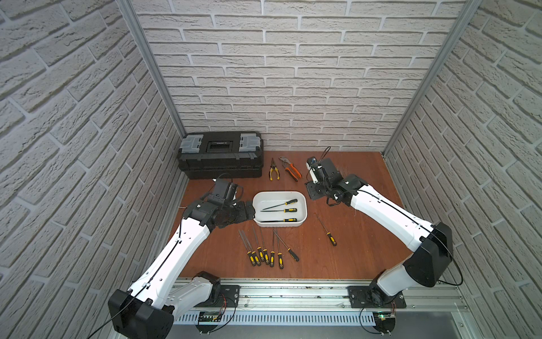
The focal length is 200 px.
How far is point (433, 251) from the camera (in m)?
0.42
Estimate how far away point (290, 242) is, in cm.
88.8
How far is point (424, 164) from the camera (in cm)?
94.8
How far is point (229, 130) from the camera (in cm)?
115.3
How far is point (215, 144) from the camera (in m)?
1.01
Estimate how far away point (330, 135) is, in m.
1.19
